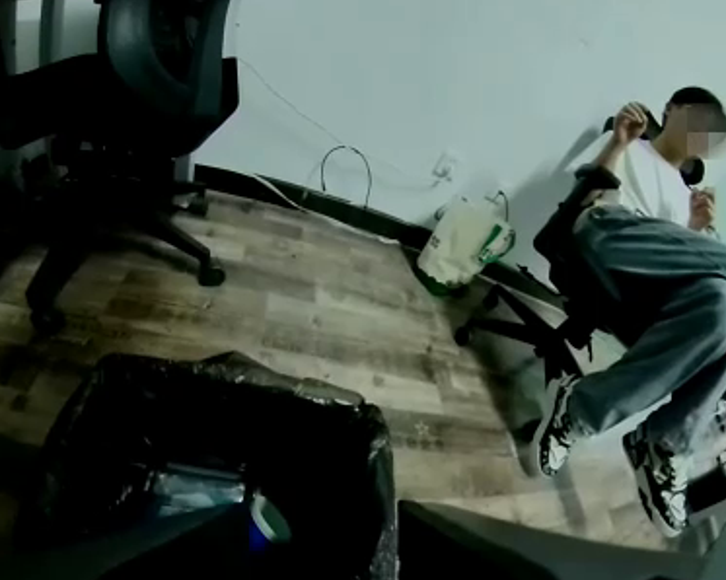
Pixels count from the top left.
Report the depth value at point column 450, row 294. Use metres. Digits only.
1.16
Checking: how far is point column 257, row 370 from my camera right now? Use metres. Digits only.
0.24
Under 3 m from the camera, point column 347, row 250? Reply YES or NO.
YES.
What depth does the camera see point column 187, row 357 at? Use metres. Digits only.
0.52
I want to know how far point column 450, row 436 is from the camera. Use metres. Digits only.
0.64
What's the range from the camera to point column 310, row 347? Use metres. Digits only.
0.67
